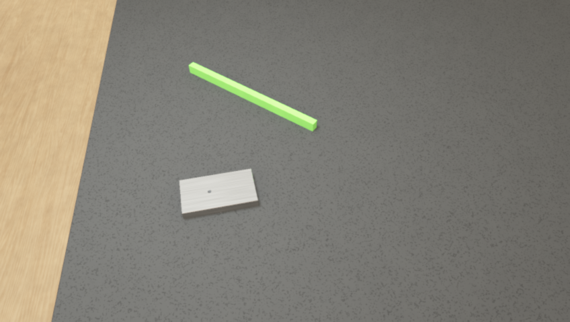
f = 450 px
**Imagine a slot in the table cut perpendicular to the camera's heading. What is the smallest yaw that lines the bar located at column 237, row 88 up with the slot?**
~35 deg.

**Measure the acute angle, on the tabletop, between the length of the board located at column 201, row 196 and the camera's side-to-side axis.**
~12 deg.

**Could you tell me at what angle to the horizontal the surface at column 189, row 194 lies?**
~0 deg.

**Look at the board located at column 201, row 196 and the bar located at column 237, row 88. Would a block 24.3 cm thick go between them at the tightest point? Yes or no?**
No.

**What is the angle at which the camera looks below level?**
~48 deg.

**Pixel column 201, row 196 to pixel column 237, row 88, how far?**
~21.1 cm.

